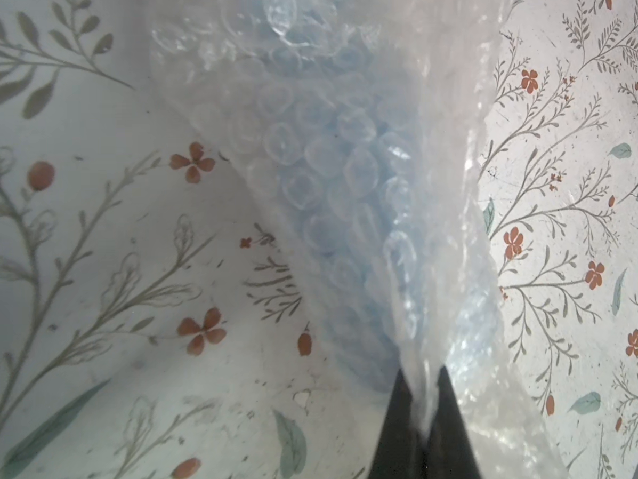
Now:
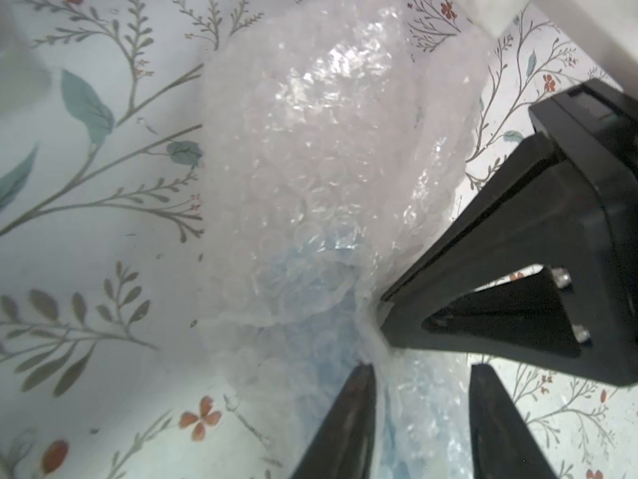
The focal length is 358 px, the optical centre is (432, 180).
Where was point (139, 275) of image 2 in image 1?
[93, 4]
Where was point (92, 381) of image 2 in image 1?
[64, 110]
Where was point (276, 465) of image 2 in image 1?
[280, 215]
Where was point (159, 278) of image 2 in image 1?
[117, 10]
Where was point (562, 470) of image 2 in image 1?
[565, 259]
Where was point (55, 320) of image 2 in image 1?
[3, 39]
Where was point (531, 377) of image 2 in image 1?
[540, 174]
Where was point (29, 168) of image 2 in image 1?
out of view
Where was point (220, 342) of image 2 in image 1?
[200, 85]
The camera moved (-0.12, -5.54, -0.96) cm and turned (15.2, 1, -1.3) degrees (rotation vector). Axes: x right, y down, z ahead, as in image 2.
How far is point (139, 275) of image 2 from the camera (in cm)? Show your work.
Same point in image 1: (93, 4)
Lens distortion: small, but non-square pixels can throw off triangulation
Depth by eye ~ 12.9 cm
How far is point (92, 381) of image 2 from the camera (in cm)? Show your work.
Same point in image 1: (64, 110)
Lens distortion: small, but non-square pixels can throw off triangulation
Depth by eye ~ 11.6 cm
